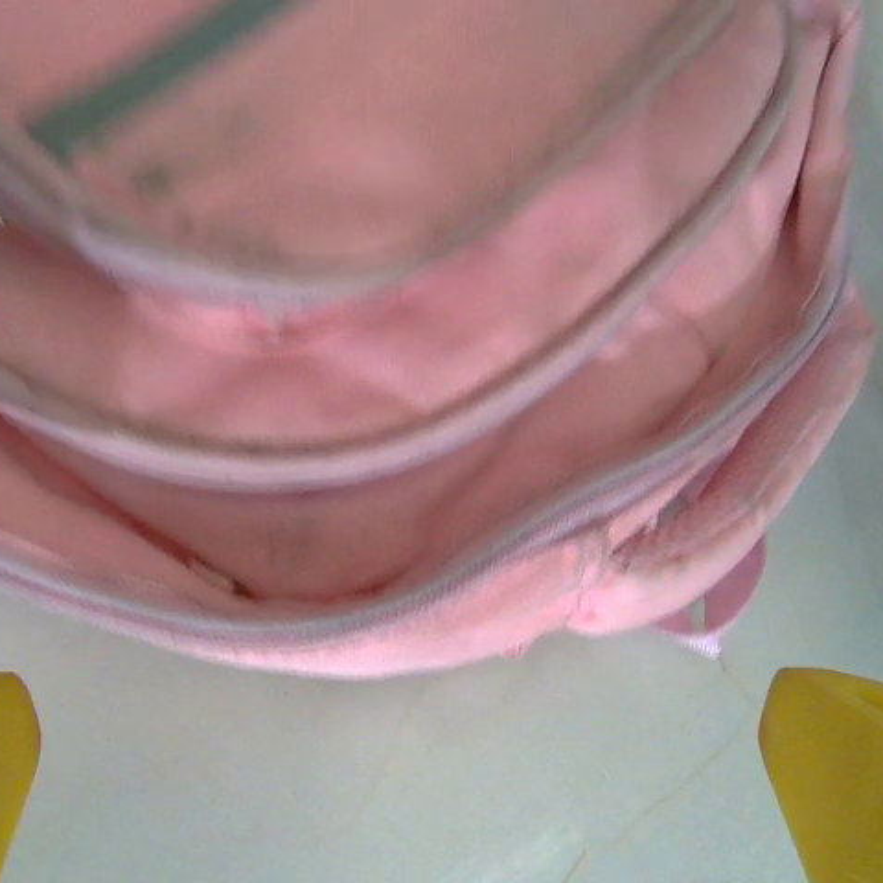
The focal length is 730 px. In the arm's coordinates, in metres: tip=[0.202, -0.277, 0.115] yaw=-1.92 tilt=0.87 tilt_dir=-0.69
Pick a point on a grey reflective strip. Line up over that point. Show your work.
Grey reflective strip: pixel (80, 118)
Going straight down, the gripper lands at: (247, 710)
Offset right in the picture: about -0.052 m
Offset up in the picture: about 0.098 m
Picture right, in the arm's axes = (cos(yaw), sin(yaw)) = (cos(-1.92), sin(-1.92)) = (-0.342, -0.940)
Picture up, in the arm's axes = (-sin(yaw), cos(yaw)) = (0.940, -0.342)
Move = offset right * picture right + offset up * picture up = -0.052 * (-0.342, -0.940) + 0.098 * (0.940, -0.342) = (0.110, 0.015) m
Target = tip + move = (0.202, -0.277) + (0.110, 0.015) = (0.312, -0.262) m
Length of the move = sqrt(0.110^2 + 0.015^2) = 0.111 m
Lined up to begin with (within 0.02 m)? 0.111 >= 0.02, so no
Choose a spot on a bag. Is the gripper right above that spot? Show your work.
Bag: pixel (354, 339)
Going straight down, the gripper lands at: (247, 710)
Offset right in the picture: about 0.003 m
Offset up in the picture: about 0.069 m
Picture right, in the arm's axes = (cos(yaw), sin(yaw)) = (cos(-1.92), sin(-1.92)) = (-0.342, -0.940)
Picture up, in the arm's axes = (-sin(yaw), cos(yaw)) = (0.940, -0.342)
Move = offset right * picture right + offset up * picture up = 0.003 * (-0.342, -0.940) + 0.069 * (0.940, -0.342) = (0.064, -0.026) m
Target = tip + move = (0.202, -0.277) + (0.064, -0.026) = (0.266, -0.303) m
Length of the move = sqrt(0.064^2 + (-0.026)^2) = 0.069 m
Lined up (within 0.02 m)? 0.069 >= 0.02, so no
